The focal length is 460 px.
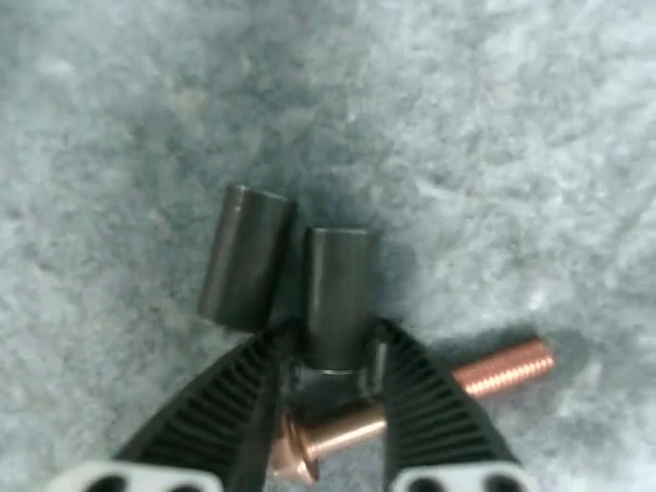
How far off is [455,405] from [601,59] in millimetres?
91

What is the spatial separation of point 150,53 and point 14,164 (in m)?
0.049

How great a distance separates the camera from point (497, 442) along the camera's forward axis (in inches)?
3.25

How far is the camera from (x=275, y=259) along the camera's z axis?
11.4 cm

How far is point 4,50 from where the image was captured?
12.6cm

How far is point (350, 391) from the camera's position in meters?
0.125

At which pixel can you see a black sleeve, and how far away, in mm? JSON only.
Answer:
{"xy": [338, 282], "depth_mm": 108}

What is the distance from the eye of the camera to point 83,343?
0.130 metres

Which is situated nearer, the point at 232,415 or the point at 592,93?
the point at 232,415

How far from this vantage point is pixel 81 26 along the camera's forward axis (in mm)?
124

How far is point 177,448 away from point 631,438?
110 mm

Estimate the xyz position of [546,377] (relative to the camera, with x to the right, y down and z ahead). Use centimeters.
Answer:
(5.3, 3.4, 11.9)

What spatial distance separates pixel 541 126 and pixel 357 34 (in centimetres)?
5.2

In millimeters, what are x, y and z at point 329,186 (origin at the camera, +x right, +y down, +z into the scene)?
(-3, -16, 121)

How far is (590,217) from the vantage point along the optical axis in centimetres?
11.6

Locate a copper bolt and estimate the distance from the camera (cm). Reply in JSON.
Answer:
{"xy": [497, 372], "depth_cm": 11.6}

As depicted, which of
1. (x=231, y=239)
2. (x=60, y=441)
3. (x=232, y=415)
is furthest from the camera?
(x=60, y=441)

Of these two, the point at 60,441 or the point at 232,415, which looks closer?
the point at 232,415

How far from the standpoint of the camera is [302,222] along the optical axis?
12.3cm
